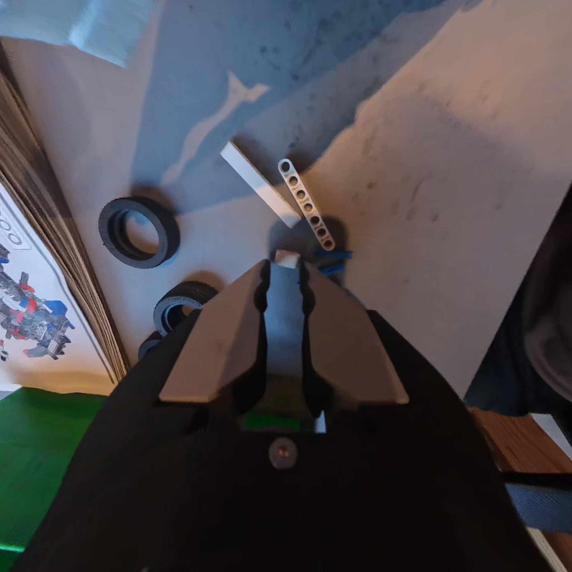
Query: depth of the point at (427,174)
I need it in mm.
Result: 128 millimeters
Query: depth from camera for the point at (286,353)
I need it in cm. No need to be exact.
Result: 19 centimeters
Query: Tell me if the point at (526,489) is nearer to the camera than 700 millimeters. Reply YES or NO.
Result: YES
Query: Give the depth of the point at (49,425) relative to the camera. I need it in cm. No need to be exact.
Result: 19 centimeters
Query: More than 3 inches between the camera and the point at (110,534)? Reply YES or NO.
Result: NO
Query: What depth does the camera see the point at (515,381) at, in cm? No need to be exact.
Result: 29 centimeters
